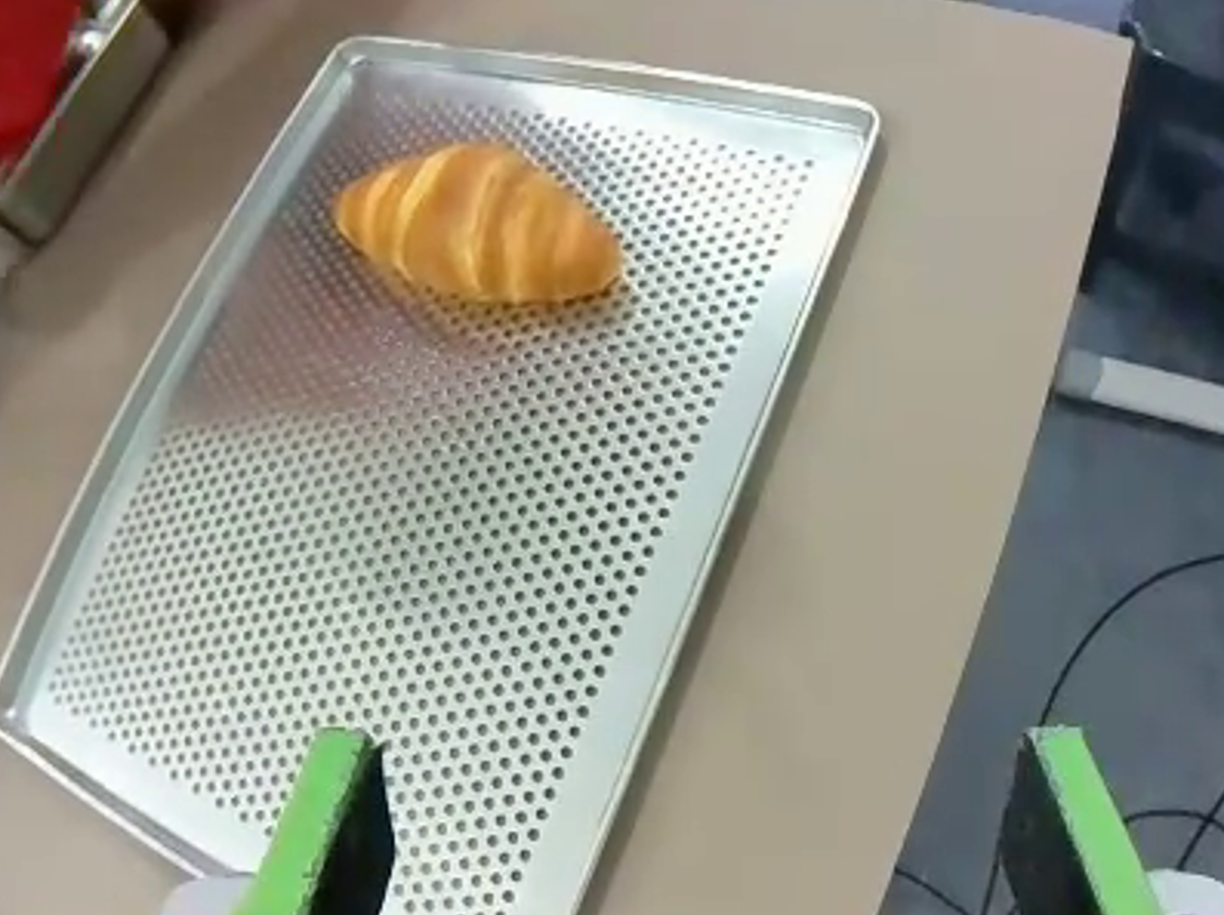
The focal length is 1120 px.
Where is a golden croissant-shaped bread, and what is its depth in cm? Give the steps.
Location: (467, 220)
Edge pixels: (476, 143), (476, 300)
Apparent size = 300 - 143 = 157 px
Actual size: about 6.9 cm
Distance from the camera = focal length * actual size / apparent size = 1120 * 6.9 / 157 = 49.2 cm
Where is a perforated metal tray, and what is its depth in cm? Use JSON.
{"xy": [411, 519], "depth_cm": 44.9}
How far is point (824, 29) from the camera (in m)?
0.514
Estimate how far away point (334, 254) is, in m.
0.518
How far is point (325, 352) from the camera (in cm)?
49.6
